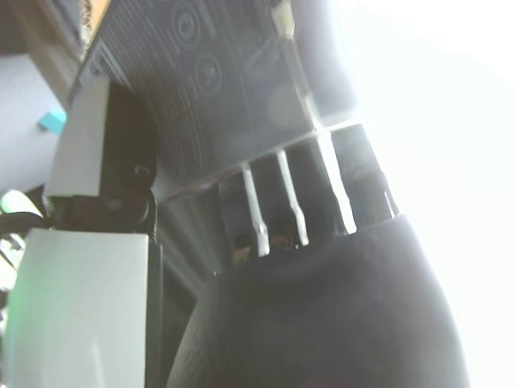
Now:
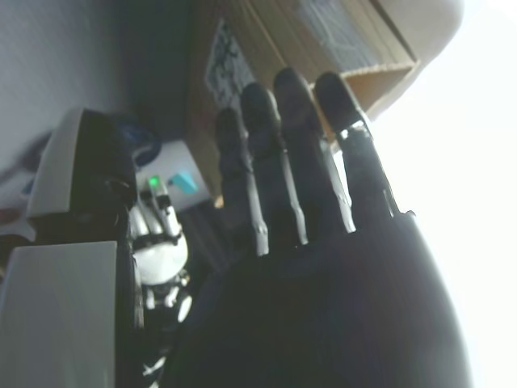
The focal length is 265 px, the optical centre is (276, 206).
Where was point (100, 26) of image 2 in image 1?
out of view
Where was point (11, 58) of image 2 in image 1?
out of view
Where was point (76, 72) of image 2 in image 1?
out of view
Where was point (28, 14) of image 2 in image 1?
out of view
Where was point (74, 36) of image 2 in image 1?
out of view
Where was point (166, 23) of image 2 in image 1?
out of view
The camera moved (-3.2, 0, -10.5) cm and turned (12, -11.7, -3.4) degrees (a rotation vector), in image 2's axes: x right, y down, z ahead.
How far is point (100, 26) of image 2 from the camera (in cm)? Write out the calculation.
Same point in image 1: out of view, so can't triangulate
Depth by eye ≈ 21.0 cm
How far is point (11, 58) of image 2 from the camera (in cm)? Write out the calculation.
Same point in image 1: out of view, so can't triangulate
Depth by eye ≈ 19.6 cm
